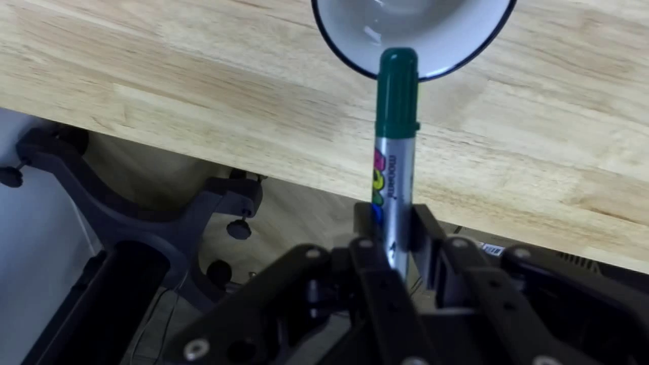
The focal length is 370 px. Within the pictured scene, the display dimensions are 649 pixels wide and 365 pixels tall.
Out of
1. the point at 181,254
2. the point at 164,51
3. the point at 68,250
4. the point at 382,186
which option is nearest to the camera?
the point at 382,186

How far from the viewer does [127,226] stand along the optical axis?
51.62 inches

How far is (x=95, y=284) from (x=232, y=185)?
609mm

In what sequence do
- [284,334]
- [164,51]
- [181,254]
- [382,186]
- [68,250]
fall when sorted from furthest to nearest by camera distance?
[68,250] > [181,254] > [164,51] > [382,186] > [284,334]

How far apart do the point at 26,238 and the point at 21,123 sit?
46.1 centimetres

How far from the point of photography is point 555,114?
30.3 cm

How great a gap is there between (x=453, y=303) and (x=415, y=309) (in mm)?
32

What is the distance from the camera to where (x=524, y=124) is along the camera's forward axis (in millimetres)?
314

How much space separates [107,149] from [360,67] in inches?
58.22

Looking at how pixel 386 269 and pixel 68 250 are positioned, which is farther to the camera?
pixel 68 250

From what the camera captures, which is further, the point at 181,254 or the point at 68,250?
the point at 68,250

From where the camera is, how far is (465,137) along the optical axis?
0.33 m

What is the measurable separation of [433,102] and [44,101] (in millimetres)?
375

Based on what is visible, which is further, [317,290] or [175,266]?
[175,266]

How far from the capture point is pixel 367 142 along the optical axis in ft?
1.15

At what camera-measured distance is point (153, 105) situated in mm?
356

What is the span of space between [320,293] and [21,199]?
1.61m

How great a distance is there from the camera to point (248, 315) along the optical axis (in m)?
0.09

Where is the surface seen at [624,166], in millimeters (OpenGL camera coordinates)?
(265, 16, -330)

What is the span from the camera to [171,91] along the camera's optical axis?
340mm

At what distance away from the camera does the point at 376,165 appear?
15.9 cm

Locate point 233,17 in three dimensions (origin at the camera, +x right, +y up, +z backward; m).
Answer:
(-0.070, 0.127, -0.283)

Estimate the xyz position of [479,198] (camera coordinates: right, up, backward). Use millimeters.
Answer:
(158, -14, -382)
